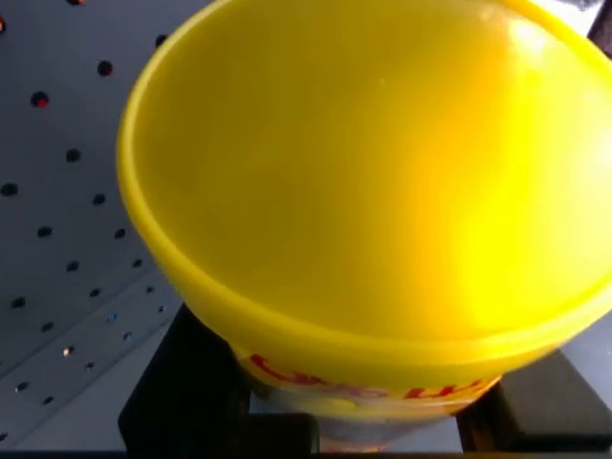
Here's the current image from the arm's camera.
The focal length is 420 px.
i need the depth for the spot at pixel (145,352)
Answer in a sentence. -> Looking through the camera, the spot at pixel (145,352) is about 26.5 cm away.
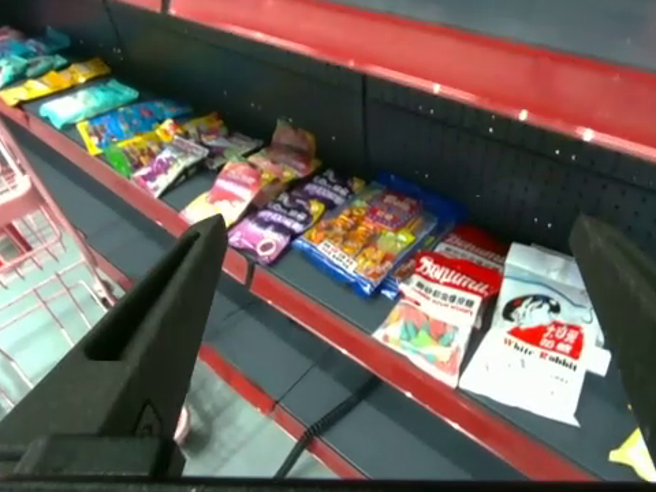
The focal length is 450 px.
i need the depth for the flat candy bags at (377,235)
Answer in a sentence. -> Looking through the camera, the flat candy bags at (377,235) is about 71.1 cm away.
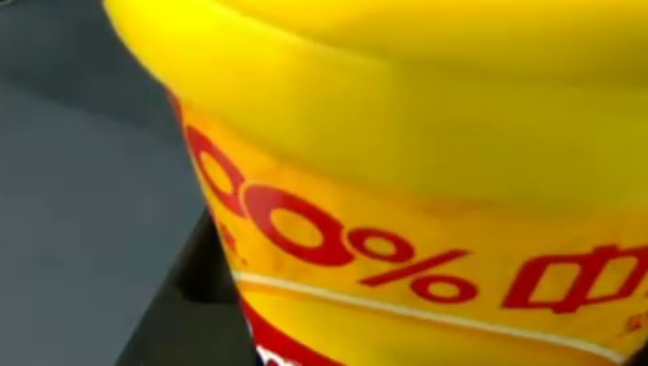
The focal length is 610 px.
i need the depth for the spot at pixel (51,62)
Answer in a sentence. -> Looking through the camera, the spot at pixel (51,62) is about 36.1 cm away.
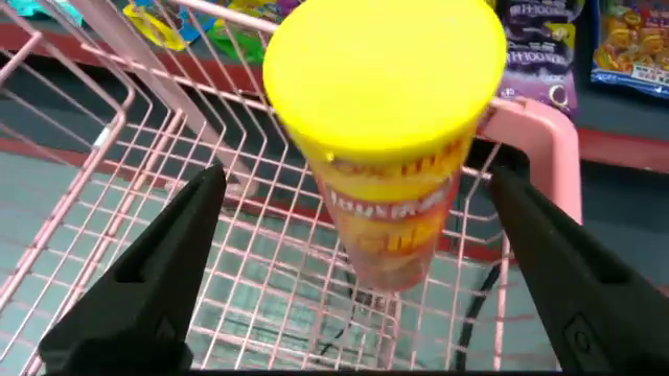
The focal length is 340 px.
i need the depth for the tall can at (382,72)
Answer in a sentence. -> Looking through the camera, the tall can at (382,72) is about 10.3 cm away.
